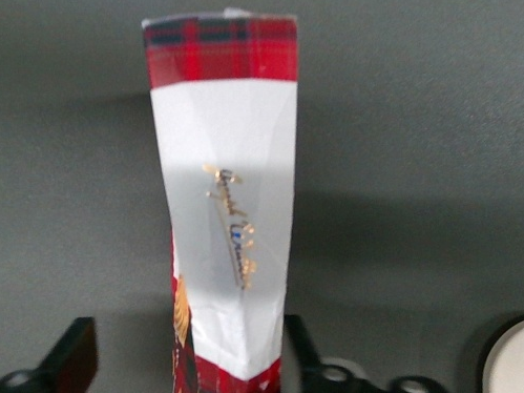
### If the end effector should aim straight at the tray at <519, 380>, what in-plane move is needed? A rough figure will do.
right by 7 inches, down by 2 inches

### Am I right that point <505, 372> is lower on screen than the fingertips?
yes

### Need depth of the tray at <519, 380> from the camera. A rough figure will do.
around 8 inches

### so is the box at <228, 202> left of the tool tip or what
no

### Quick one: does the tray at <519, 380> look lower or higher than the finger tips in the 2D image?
lower

